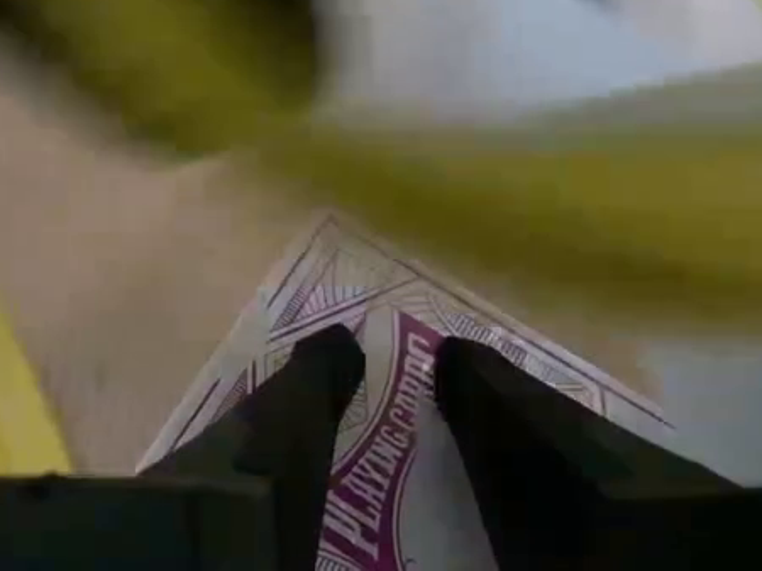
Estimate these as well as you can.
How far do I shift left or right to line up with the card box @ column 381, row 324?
Left: 0.2 cm

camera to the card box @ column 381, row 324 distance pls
11.2 cm

